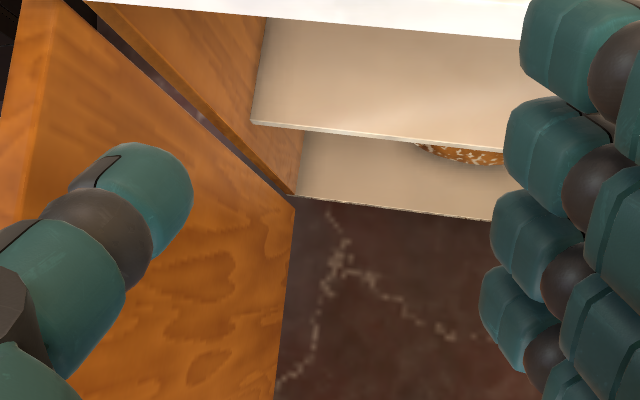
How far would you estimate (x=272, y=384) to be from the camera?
979 mm

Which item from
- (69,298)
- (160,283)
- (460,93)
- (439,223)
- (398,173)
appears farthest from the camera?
(439,223)

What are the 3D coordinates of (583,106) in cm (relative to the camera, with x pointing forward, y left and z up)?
(13.3, -5.7, 2.0)

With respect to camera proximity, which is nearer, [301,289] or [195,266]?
[195,266]

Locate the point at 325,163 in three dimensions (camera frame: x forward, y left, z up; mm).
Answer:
(1054, -9, 63)

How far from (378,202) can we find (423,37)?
39.7 centimetres

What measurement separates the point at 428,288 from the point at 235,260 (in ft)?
1.759

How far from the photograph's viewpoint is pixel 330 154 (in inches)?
41.53

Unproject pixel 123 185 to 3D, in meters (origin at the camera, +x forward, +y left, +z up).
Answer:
(0.152, 0.049, 0.004)

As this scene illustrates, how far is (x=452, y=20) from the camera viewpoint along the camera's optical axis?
25.2 cm

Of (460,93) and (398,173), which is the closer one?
(460,93)

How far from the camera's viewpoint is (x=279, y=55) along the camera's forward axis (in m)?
0.699

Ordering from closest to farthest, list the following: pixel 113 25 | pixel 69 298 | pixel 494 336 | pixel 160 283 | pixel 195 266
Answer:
pixel 69 298, pixel 494 336, pixel 113 25, pixel 160 283, pixel 195 266

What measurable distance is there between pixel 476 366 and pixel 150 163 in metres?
1.028

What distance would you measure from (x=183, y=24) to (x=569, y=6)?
0.383 metres

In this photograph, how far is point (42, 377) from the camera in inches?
4.03

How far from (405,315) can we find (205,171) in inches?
26.30

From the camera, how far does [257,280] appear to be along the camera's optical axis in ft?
2.619

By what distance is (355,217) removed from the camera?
1.152m

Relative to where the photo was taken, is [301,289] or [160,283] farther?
[301,289]

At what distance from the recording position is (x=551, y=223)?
0.160 metres

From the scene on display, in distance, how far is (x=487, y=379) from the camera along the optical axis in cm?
108.2

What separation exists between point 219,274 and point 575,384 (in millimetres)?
498
